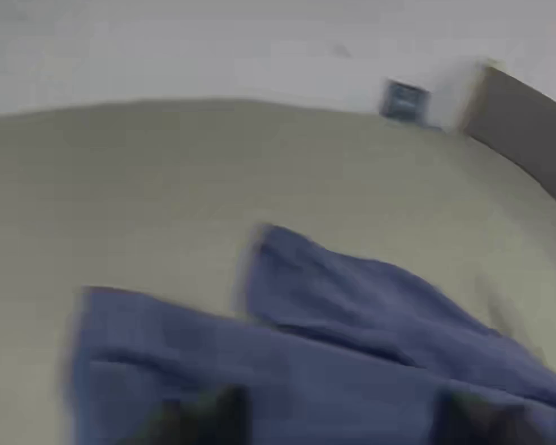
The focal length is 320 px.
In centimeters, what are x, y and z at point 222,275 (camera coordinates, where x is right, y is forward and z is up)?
(-6.9, 39.2, -6.4)

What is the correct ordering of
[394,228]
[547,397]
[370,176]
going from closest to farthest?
[547,397]
[394,228]
[370,176]

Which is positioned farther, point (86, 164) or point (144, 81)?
point (144, 81)

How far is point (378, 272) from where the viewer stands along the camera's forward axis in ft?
1.349

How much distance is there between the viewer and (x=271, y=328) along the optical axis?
0.321m

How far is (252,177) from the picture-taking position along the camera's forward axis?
0.585 meters

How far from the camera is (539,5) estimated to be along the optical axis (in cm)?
85.5

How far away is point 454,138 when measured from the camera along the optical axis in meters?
1.016

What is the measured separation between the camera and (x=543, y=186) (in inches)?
30.52

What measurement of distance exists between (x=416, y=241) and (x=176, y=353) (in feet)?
1.336

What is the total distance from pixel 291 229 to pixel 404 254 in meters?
0.181

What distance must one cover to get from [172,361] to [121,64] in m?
0.839

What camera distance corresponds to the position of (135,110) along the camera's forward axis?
0.795 meters

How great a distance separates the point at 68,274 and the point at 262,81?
2.580ft

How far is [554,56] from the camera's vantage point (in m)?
1.028

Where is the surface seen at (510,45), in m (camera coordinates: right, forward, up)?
(0.924, 0.984, 0.798)

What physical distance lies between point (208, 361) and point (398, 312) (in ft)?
0.722

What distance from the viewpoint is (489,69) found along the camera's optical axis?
97.0 centimetres

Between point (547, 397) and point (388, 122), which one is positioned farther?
point (388, 122)

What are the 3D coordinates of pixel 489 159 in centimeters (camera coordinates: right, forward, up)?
(70.1, 91.3, 23.6)

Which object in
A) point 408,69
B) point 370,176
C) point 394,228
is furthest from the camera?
point 408,69

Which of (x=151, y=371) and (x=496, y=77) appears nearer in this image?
(x=151, y=371)

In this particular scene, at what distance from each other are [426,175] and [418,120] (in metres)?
0.556
